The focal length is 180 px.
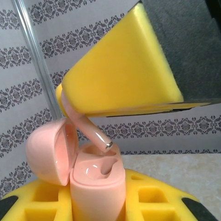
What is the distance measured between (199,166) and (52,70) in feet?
2.151

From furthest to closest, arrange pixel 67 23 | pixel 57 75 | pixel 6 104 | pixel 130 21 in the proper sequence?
pixel 57 75 → pixel 67 23 → pixel 6 104 → pixel 130 21

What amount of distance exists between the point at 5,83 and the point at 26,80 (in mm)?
98

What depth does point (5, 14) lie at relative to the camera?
63.8cm

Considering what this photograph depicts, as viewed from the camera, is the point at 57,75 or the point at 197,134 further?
the point at 57,75

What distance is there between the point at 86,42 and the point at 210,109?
496mm

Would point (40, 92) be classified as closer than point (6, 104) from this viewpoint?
No

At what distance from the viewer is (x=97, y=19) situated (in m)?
0.634

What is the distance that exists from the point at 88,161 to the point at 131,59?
4.2 centimetres

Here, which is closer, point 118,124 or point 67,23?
point 67,23

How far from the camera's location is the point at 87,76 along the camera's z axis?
6.4 cm

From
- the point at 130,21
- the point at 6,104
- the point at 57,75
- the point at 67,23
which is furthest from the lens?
the point at 57,75

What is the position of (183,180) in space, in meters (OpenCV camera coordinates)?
(0.210, 0.204, 0.533)

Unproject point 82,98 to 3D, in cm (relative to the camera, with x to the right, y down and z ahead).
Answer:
(-1.0, -0.4, 6.6)

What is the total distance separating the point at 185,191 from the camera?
1.633 ft

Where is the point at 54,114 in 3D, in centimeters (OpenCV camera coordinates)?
(-25.8, 2.0, 82.0)

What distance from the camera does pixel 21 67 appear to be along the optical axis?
0.684 meters

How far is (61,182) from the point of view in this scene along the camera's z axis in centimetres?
6.3

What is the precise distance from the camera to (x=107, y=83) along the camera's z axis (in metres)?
0.063

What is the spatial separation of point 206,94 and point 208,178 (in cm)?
55.6

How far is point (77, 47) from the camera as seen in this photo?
2.273 feet

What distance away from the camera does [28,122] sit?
684mm
